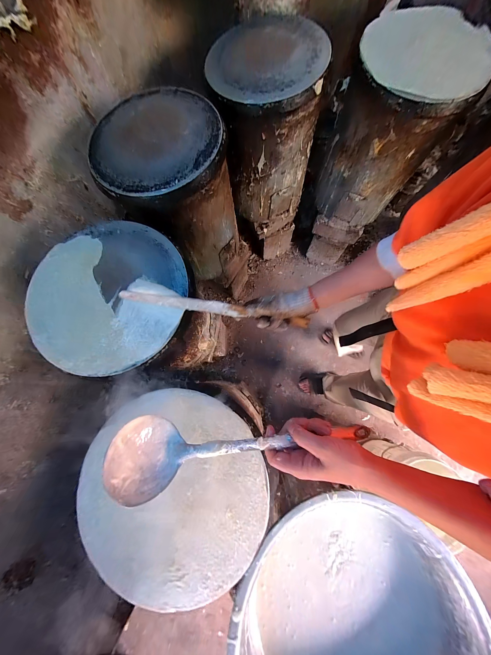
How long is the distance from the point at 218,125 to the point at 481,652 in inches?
53.43

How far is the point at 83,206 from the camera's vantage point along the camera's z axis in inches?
31.67

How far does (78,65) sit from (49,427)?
1.27 metres

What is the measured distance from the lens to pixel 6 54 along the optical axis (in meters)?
0.48

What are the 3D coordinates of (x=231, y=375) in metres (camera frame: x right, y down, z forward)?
(-0.083, 0.291, 1.256)

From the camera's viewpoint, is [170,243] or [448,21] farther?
[448,21]

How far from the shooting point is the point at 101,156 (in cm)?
56.1

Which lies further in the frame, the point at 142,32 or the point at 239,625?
the point at 142,32

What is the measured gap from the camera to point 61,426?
893mm

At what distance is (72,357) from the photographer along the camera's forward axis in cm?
45.3

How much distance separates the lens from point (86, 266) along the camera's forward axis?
19.06 inches

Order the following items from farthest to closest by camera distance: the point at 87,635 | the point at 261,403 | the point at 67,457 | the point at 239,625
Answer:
the point at 261,403
the point at 67,457
the point at 239,625
the point at 87,635

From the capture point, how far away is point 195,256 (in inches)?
31.88

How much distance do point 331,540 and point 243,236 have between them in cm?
150.8

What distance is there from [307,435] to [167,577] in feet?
1.31

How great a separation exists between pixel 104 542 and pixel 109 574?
0.185 ft

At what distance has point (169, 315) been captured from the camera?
0.47 metres

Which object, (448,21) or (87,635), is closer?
(87,635)

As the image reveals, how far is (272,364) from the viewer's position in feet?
4.12

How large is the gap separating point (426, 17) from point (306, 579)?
5.247ft

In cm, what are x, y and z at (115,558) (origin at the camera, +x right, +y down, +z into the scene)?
(-23.8, 42.2, 38.2)

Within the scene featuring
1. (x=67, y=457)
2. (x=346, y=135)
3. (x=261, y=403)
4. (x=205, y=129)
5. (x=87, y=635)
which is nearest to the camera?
(x=87, y=635)

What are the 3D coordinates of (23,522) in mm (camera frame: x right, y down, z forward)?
(-677, 594, 637)
